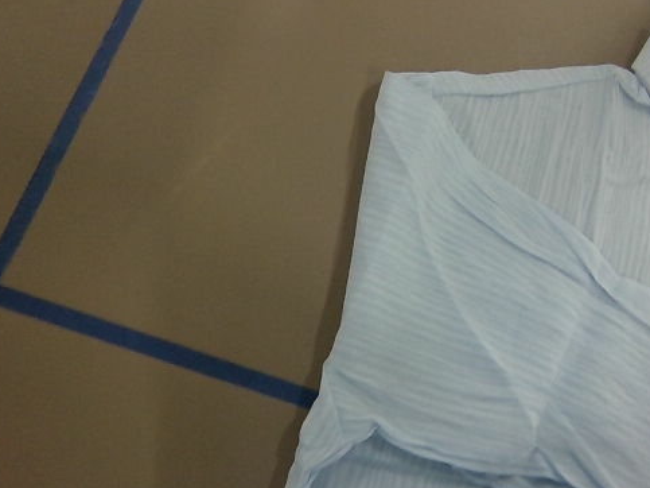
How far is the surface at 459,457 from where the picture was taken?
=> 329 millimeters
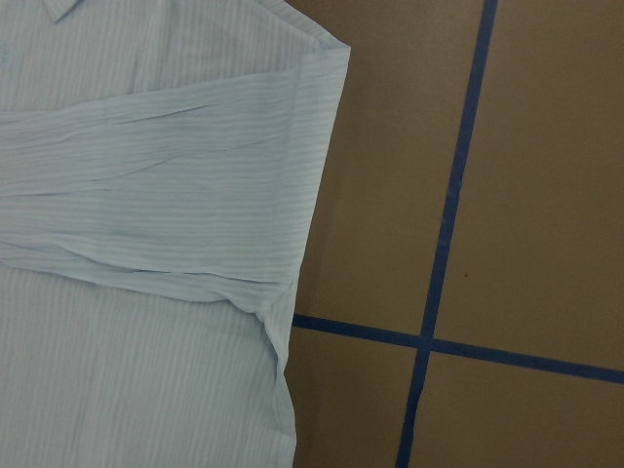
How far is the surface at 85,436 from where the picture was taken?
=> 349 millimeters
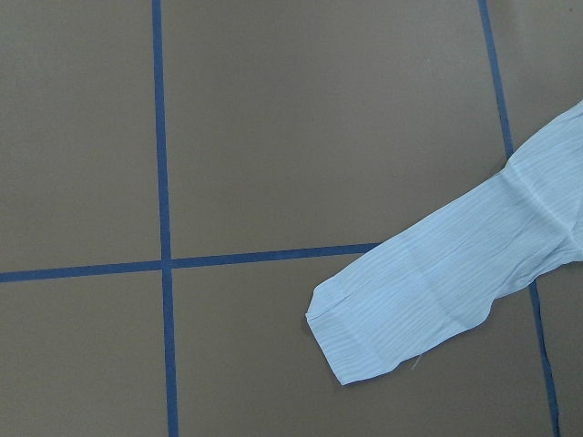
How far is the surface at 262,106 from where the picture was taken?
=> 483 millimeters
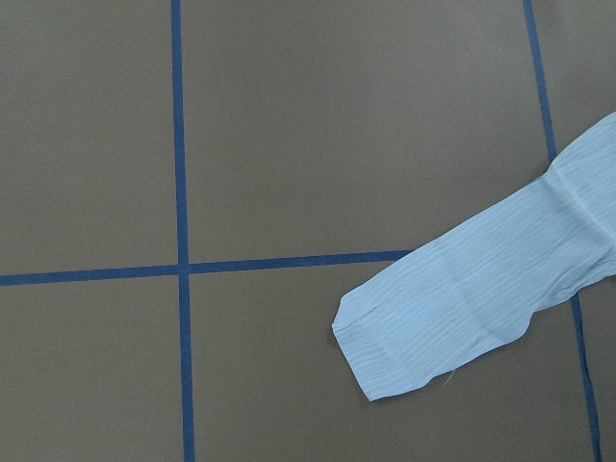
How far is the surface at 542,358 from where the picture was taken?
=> 456 millimeters
